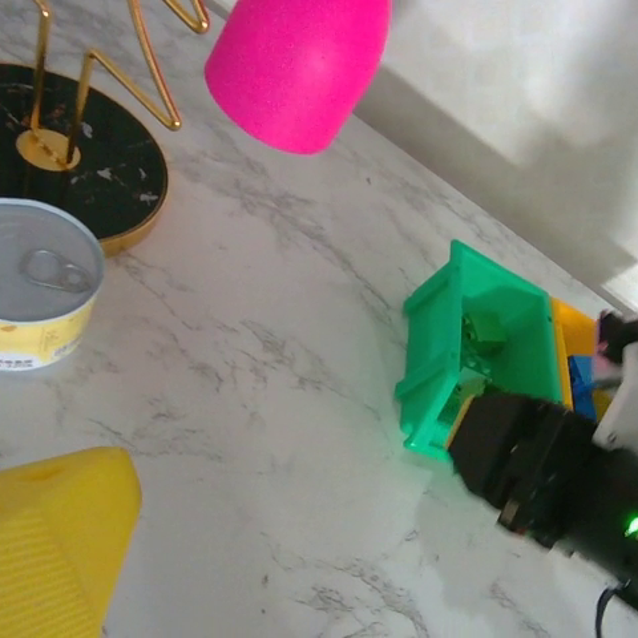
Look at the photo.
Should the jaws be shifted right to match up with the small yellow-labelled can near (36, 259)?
No
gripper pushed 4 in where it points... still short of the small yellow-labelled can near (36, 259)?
Yes
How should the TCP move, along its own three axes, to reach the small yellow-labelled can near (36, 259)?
Left by 7.5 in, down by 1.4 in and forward by 7.0 in
